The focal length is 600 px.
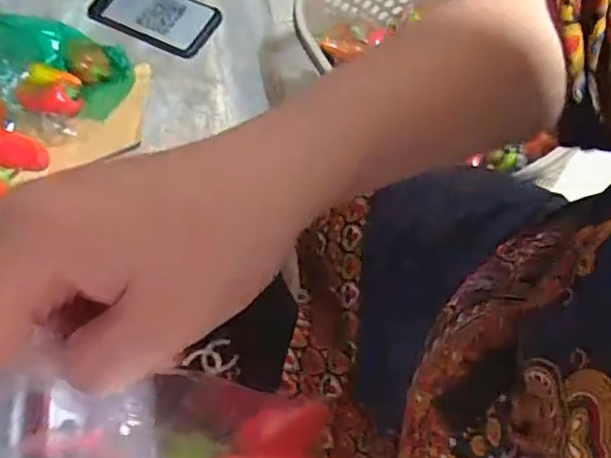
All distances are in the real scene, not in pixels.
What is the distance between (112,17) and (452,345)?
670mm

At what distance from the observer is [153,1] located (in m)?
0.83

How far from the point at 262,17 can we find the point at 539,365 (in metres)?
1.22

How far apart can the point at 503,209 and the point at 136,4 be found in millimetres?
582

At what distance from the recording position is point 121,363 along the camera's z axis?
189 millimetres

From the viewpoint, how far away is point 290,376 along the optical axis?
0.52 meters

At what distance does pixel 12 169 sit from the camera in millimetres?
732

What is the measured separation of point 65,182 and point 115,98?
63.4 cm

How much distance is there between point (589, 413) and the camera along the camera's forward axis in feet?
0.67

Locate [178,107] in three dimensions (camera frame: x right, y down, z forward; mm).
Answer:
(-146, -145, 771)

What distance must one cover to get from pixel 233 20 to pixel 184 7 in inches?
14.54

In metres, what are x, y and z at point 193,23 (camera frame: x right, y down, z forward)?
(-0.133, -0.259, 0.810)

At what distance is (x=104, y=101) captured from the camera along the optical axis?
78.2 centimetres

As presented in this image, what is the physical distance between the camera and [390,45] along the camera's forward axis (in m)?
0.27

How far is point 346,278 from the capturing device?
0.56 m

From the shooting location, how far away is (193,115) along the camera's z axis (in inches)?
29.57

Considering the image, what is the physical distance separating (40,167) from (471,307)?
548mm

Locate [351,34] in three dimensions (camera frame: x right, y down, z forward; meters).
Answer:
(0.073, -0.288, 0.907)
